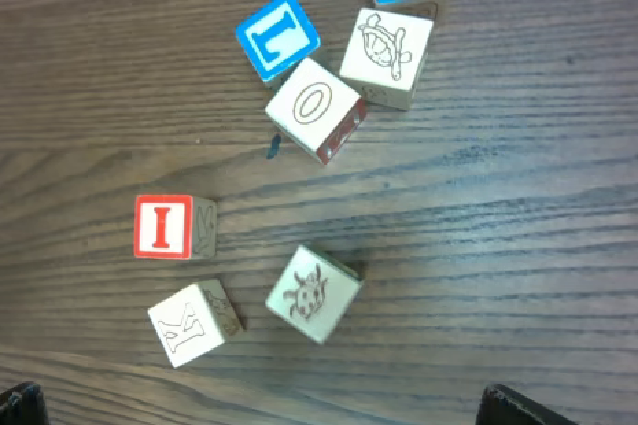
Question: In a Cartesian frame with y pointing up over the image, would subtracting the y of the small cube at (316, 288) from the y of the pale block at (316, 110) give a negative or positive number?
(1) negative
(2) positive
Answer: (2)

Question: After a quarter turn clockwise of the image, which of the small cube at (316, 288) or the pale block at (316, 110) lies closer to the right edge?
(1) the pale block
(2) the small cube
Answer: (1)

